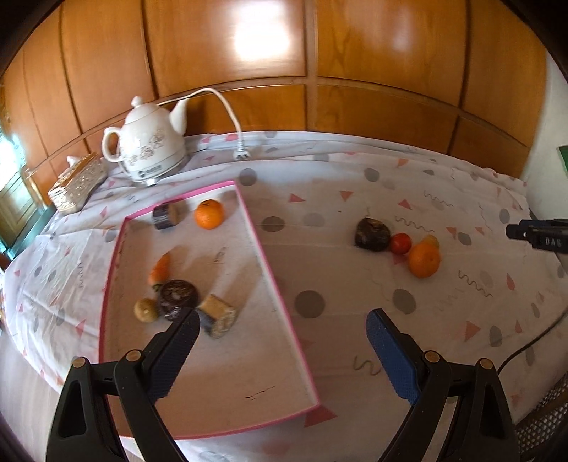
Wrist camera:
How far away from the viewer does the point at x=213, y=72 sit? 0.362 meters.
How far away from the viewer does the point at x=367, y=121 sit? 0.423 meters.
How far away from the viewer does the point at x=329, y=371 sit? 0.162 meters.
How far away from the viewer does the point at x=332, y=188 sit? 0.348 meters.
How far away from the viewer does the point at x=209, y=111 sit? 0.437 meters.
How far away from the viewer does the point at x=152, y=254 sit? 0.258 meters.
